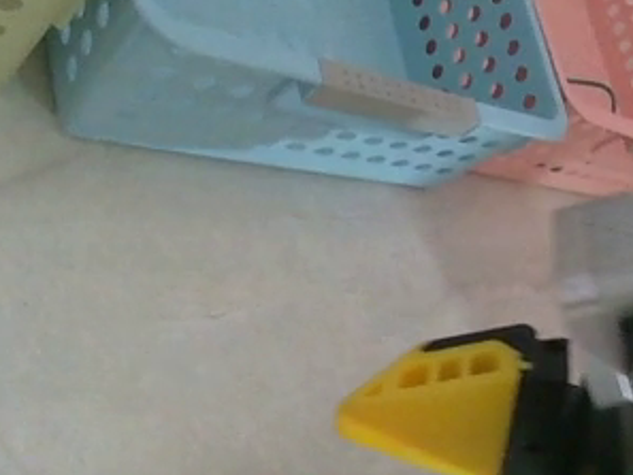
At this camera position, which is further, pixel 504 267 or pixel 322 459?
pixel 504 267

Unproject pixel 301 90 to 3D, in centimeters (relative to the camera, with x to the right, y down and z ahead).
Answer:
(-0.4, -4.9, 29.6)

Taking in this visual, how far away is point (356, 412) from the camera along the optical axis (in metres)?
0.27

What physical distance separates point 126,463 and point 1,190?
0.332 feet

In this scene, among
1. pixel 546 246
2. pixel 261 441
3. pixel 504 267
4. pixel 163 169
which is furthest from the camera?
pixel 546 246

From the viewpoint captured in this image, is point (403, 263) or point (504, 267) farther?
point (504, 267)

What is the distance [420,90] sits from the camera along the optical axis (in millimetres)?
319

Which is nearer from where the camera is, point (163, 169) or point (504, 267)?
point (163, 169)

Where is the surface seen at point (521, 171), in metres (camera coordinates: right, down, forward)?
(0.114, -0.037, 0.462)

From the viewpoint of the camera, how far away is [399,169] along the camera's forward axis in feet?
1.30

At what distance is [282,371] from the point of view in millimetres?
334

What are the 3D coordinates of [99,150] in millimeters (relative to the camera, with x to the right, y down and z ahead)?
(-79, -31, 331)

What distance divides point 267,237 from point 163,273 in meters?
0.05

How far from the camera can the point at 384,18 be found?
46.3 centimetres

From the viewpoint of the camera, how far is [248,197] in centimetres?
36.3

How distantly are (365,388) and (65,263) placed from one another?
0.11m

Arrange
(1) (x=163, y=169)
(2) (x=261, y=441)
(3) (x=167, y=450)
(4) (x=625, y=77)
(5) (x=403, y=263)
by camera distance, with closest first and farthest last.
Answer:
(3) (x=167, y=450), (2) (x=261, y=441), (1) (x=163, y=169), (5) (x=403, y=263), (4) (x=625, y=77)

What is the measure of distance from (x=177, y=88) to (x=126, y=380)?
10.1cm

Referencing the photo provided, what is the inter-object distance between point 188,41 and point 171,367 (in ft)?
0.38

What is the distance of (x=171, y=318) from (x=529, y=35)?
21.3 centimetres

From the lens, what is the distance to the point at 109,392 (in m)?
0.29

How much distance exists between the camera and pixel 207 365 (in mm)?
317

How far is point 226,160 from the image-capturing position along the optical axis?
36.4 centimetres
